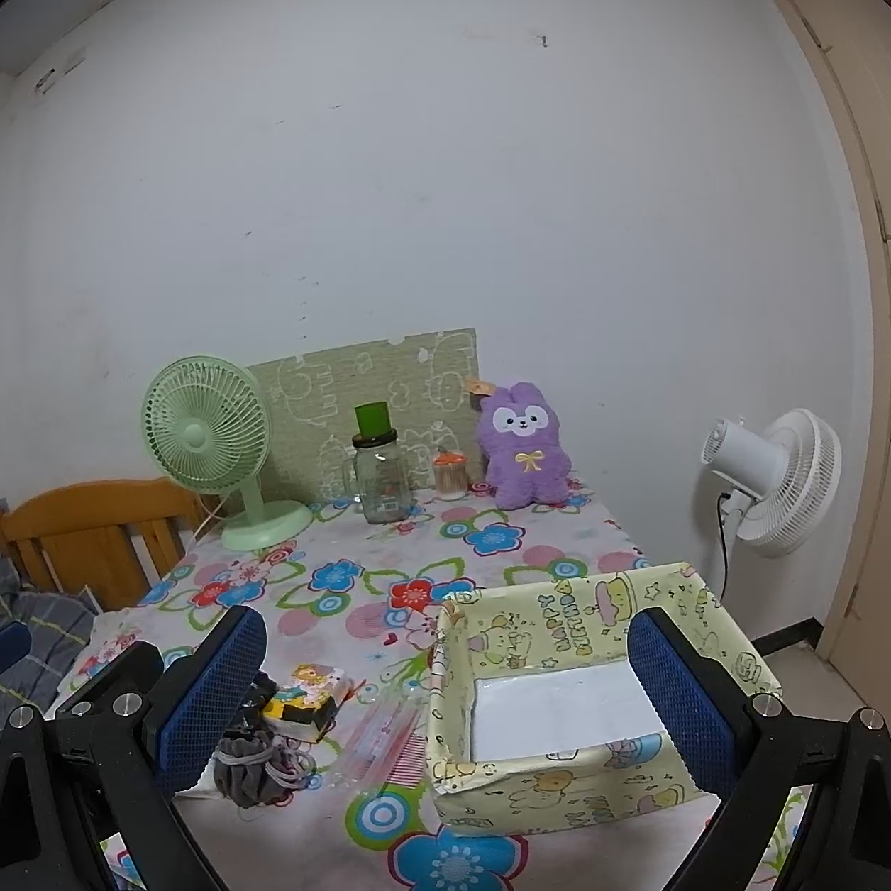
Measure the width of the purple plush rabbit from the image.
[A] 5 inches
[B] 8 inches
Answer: A
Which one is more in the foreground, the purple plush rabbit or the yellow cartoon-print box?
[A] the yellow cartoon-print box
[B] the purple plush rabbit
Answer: A
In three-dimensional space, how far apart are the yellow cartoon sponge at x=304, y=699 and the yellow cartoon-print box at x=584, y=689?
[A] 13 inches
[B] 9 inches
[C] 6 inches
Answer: B
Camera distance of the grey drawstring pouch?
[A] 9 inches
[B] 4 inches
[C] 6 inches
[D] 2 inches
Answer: A
